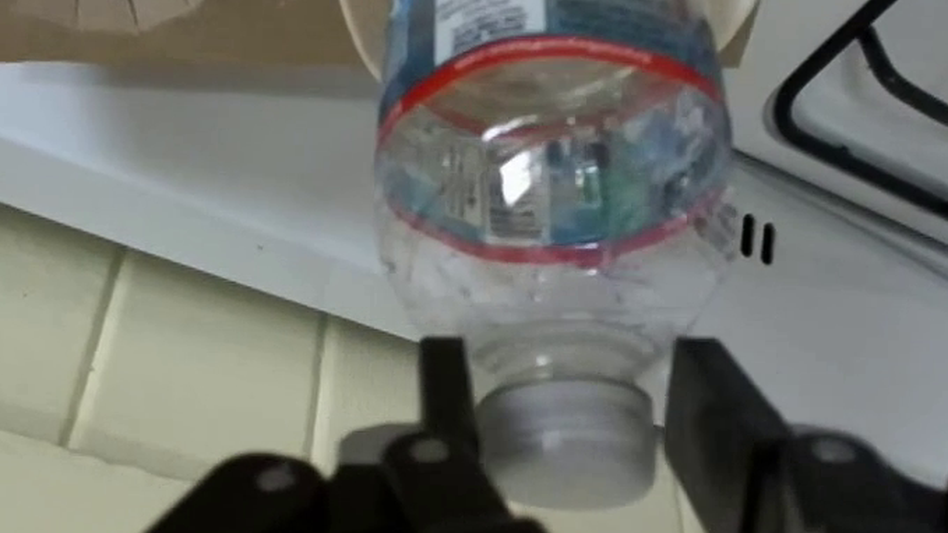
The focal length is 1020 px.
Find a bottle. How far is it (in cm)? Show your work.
Pixel: (550, 154)
Endpoints: (376, 169), (731, 153)
Apparent size = sqrt((731 - 376)^2 + (169 - 153)^2) = 355 px
Actual size ≈ 5.7 cm
Distance = focal length * actual size / apparent size = 1020 * 5.7 / 355 = 16.4 cm
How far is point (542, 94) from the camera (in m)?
0.159
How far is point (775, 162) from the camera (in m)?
0.446
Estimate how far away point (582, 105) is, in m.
0.158
